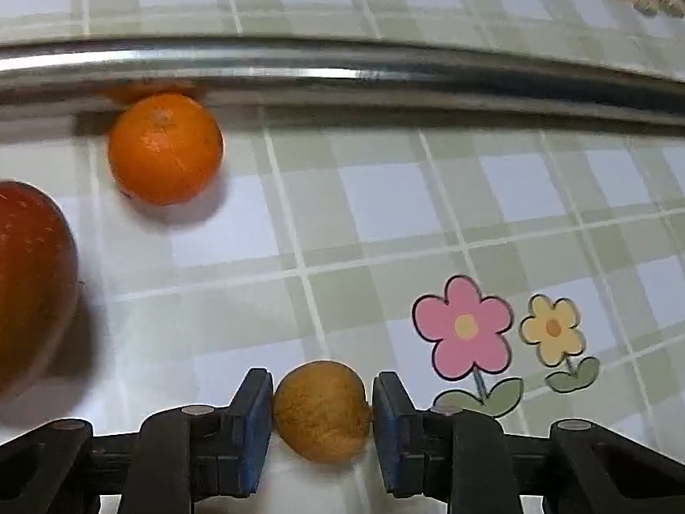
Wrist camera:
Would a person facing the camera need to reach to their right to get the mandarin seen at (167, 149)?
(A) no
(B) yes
(B) yes
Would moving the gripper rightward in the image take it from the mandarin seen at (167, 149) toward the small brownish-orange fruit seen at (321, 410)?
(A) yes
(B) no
(A) yes
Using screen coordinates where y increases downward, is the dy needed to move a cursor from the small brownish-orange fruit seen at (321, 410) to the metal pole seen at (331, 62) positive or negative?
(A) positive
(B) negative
(B) negative
